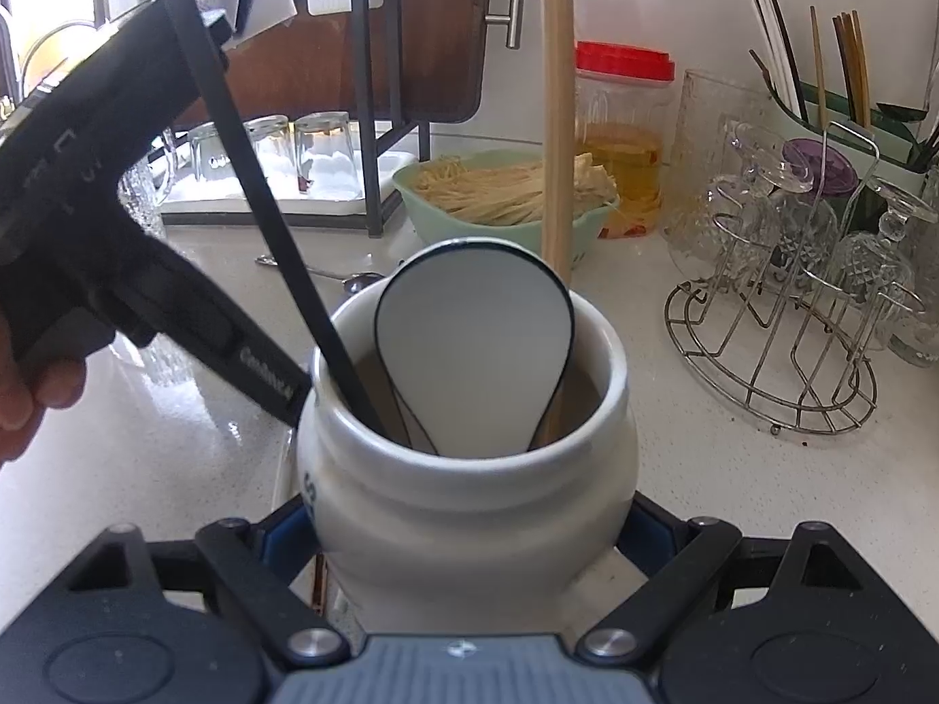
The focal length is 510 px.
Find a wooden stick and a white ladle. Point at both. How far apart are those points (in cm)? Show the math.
Wooden stick: pixel (557, 113), depth ≈ 10.5 cm
White ladle: pixel (477, 351), depth ≈ 9.6 cm
Difference across the image ≈ 6.0 cm
Depth difference = 10.5 − 9.6 = 0.9 cm
Total distance = √(difference across the image² + depth difference²) = √(6.0² + 0.9²) = 6.1 cm
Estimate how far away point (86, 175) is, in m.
0.108
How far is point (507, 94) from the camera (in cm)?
45.4
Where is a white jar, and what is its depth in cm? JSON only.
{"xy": [457, 494], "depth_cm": 7.8}
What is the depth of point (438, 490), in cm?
7.8
